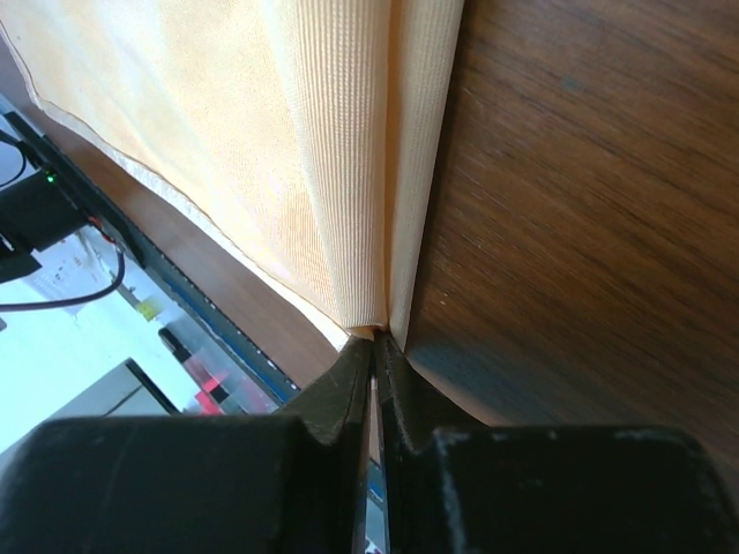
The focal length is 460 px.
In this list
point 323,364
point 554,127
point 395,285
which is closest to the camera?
point 554,127

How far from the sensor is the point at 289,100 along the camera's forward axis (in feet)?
0.300

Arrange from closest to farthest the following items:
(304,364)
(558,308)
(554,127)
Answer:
(554,127) < (558,308) < (304,364)

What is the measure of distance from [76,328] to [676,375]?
2811 mm

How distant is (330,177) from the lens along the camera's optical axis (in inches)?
3.74

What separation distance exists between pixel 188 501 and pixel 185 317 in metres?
0.520

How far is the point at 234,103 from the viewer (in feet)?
0.381

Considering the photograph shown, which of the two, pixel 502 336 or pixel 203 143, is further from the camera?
pixel 203 143

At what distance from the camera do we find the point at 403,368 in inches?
4.22

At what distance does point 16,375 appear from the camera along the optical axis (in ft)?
7.216

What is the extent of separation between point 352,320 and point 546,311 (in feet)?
0.189

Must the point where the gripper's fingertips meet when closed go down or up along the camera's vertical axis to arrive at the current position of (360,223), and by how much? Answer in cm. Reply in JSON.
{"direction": "up", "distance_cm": 3.1}

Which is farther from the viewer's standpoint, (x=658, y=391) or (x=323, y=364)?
(x=323, y=364)

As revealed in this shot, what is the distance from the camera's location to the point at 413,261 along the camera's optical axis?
0.345 feet

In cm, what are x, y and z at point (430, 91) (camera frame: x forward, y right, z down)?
(7.0, 0.8, -3.0)

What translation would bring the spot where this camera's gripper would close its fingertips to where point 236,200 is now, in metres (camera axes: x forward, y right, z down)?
(0.004, -0.047, -0.046)

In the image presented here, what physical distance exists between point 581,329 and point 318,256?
0.079 metres

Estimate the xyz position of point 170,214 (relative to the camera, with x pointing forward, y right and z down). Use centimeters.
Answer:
(26.4, -12.2, -4.1)

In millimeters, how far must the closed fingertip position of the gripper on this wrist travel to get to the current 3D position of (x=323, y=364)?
98

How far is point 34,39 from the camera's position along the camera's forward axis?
19.4cm

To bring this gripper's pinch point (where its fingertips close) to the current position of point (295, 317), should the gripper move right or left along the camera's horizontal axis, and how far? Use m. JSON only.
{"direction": "left", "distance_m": 0.039}

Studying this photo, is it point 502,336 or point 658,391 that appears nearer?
point 658,391

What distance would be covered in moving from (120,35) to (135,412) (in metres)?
2.672

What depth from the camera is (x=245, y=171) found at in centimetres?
13.6

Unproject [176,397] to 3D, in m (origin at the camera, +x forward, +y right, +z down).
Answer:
(2.417, -1.085, 0.608)

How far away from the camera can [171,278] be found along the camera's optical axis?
409mm

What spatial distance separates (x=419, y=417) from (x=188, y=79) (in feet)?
0.363
